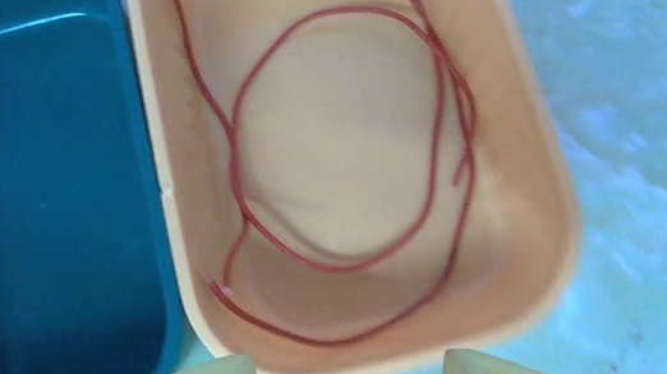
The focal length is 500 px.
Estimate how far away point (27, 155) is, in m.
0.273
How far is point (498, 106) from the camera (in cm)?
23.9
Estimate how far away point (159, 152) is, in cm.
20.8
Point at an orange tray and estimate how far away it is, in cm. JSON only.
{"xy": [541, 195], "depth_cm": 21.8}
